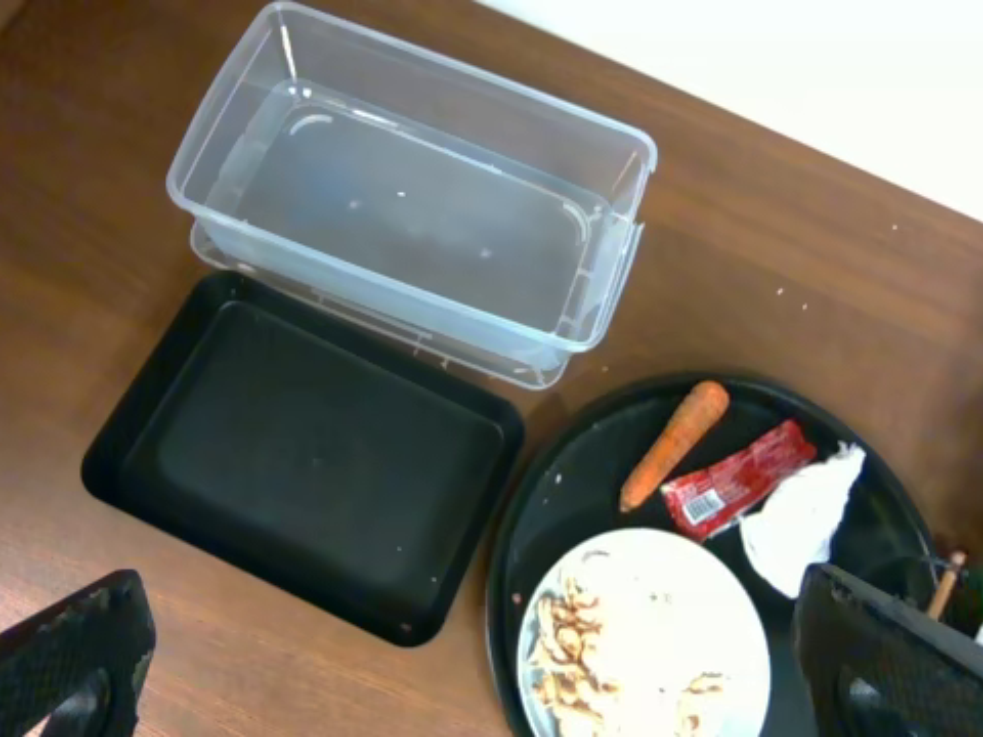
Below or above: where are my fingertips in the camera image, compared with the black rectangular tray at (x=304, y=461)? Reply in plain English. The fingertips appear below the black rectangular tray at (x=304, y=461) in the camera image.
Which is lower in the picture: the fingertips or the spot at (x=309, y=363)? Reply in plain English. In the picture, the fingertips appear lower than the spot at (x=309, y=363).
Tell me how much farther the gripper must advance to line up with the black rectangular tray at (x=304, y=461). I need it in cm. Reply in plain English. The axial distance from the jaws to the black rectangular tray at (x=304, y=461) is 35.1 cm.
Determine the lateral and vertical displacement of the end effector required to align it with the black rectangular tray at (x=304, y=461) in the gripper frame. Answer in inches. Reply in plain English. Aligning the claw with the black rectangular tray at (x=304, y=461) in gripper coordinates takes 5.3 in to the left and 8.3 in down.
